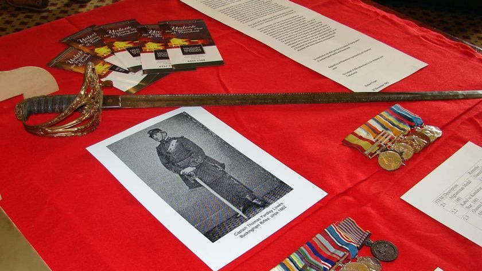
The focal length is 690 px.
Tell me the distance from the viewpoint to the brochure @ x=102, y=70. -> 122.4 cm
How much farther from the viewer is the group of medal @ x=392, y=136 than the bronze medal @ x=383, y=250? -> 16.3 cm
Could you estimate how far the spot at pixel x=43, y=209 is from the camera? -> 100.0 cm
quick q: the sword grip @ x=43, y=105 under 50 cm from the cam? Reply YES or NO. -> NO
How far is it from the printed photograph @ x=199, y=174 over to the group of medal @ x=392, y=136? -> 32.6 cm
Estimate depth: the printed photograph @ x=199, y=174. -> 105.1 cm
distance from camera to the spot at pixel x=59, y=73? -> 122.0 cm
